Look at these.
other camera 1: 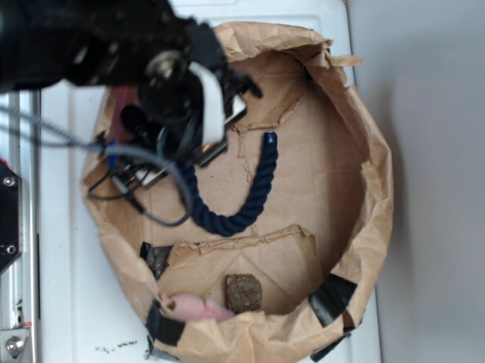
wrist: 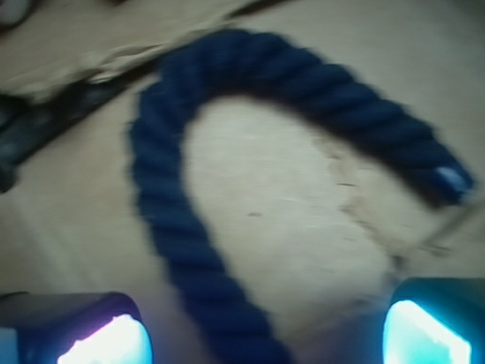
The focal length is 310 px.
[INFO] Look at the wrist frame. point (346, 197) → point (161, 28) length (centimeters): 8.9
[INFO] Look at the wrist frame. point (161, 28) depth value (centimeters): 11.2
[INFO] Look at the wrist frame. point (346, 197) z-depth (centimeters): 10.4
